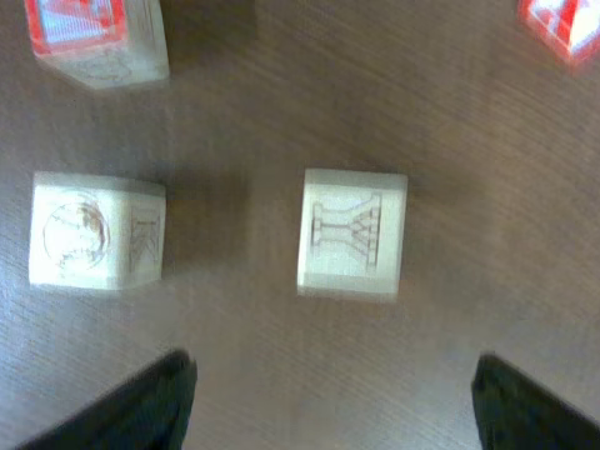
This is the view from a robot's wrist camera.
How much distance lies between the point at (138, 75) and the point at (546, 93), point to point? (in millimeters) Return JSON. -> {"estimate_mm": 150}
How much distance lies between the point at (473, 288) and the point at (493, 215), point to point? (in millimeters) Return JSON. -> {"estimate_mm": 28}
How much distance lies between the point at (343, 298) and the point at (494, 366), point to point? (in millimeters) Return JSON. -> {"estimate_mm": 74}
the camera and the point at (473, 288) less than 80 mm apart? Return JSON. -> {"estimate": false}
